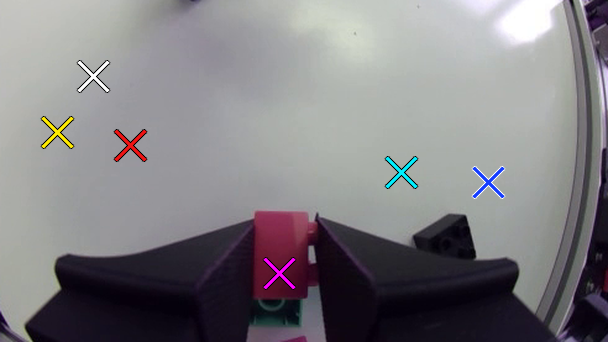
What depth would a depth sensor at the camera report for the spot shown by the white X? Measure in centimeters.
14.6
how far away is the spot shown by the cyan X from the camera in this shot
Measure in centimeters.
16.6
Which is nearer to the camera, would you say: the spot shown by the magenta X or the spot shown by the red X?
spot shown by the magenta X
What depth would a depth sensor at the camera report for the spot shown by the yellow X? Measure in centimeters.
13.9
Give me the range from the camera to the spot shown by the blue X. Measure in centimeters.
17.5
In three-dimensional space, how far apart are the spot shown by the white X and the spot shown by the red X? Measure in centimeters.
6.4
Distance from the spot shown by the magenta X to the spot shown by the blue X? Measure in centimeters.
16.2
